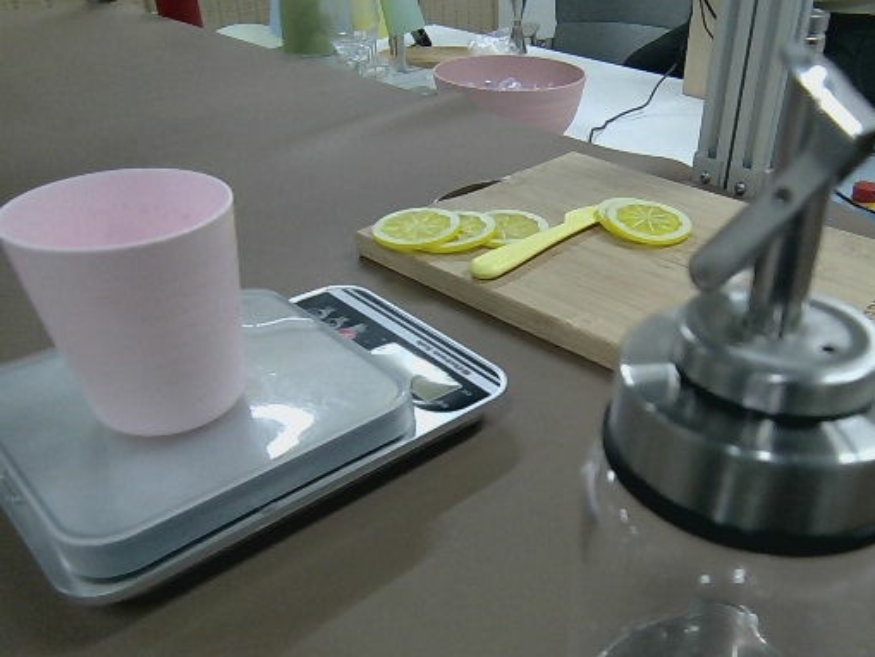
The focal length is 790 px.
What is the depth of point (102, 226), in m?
0.31
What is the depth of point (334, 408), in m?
0.33
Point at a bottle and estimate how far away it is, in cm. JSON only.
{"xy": [750, 537], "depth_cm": 11.6}
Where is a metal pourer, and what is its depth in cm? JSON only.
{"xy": [769, 425], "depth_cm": 11.3}
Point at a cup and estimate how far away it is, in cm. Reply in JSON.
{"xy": [124, 253], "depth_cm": 25.2}
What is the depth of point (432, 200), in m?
0.62
